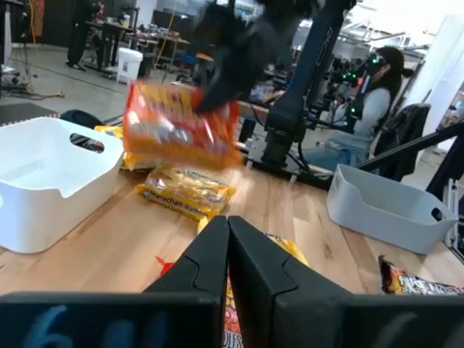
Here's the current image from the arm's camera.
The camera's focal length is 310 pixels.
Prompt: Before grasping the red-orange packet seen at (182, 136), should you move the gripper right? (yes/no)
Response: no

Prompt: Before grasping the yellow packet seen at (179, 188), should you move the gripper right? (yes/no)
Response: no

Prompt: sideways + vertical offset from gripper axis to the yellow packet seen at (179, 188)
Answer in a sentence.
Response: The in-plane displacement from the gripper axis to the yellow packet seen at (179, 188) amounts to 4.8 cm to the left and 13.3 cm down.

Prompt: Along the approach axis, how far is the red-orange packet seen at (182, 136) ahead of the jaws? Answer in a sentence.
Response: Along where the gripper points, the separation between its tips and the red-orange packet seen at (182, 136) is 26.1 cm.

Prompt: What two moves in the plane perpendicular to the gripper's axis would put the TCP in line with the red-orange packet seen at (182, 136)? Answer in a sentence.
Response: The in-plane displacement from the gripper axis to the red-orange packet seen at (182, 136) amounts to 3.4 cm to the left and 2.5 cm down.

